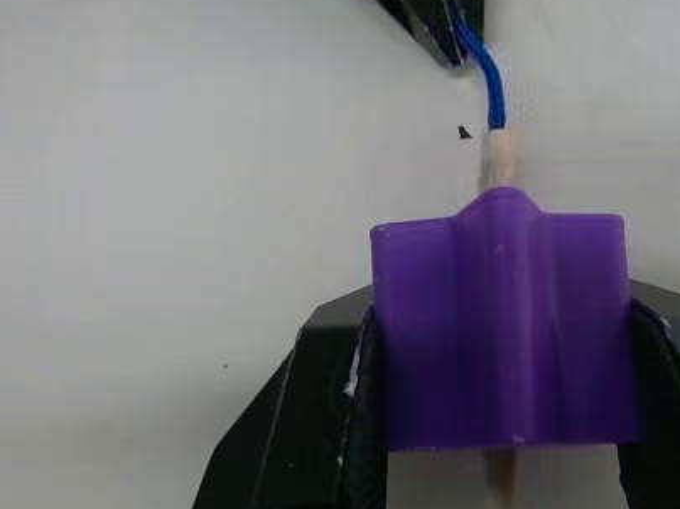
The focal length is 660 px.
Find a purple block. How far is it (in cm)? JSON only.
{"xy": [503, 299], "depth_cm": 7.6}
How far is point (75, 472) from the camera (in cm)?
9.8
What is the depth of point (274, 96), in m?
0.110
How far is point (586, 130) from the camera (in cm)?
10.6
